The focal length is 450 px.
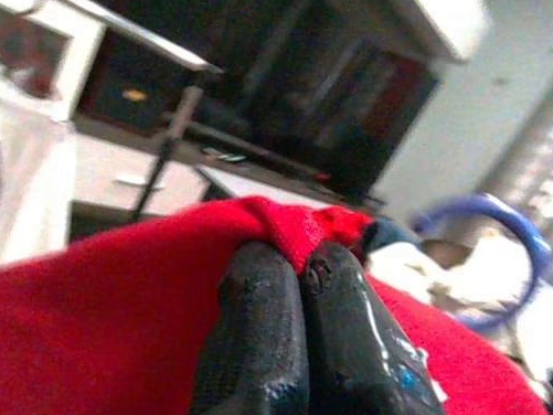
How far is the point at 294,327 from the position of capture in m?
0.064

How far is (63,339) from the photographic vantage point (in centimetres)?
10.6

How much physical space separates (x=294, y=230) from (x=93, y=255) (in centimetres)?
4.9

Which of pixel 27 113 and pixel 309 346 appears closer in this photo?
pixel 309 346

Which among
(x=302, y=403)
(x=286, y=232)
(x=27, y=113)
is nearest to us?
(x=302, y=403)

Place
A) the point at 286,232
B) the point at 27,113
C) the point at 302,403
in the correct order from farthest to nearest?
the point at 27,113, the point at 286,232, the point at 302,403

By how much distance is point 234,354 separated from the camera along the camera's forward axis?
0.199 ft

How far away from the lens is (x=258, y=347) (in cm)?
6.1

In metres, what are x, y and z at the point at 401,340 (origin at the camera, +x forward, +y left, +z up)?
(0.063, -0.017, -0.019)

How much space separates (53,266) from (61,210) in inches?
22.24

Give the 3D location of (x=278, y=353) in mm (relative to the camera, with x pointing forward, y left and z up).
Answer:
(60, 0, -20)

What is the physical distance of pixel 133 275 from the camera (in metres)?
0.100

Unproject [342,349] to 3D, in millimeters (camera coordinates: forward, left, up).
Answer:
(62, -9, -20)

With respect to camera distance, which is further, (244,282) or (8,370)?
(8,370)

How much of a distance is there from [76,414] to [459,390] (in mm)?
88

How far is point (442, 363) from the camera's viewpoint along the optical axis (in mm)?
103

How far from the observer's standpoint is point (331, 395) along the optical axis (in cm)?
6.0

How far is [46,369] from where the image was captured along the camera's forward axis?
0.346 feet

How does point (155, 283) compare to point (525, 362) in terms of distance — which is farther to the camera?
point (525, 362)

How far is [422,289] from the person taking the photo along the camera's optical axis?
0.747 meters

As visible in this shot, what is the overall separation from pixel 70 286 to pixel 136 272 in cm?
1.9
